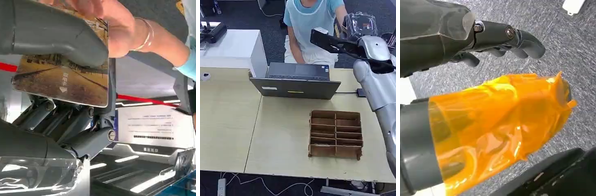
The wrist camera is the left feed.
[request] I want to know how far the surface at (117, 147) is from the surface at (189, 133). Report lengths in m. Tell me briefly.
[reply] About 2.94 m.
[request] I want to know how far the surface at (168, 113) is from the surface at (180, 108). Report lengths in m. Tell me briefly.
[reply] About 3.74 m.
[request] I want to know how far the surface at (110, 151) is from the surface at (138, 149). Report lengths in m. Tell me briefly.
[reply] About 1.33 m.
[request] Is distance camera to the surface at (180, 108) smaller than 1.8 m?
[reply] no
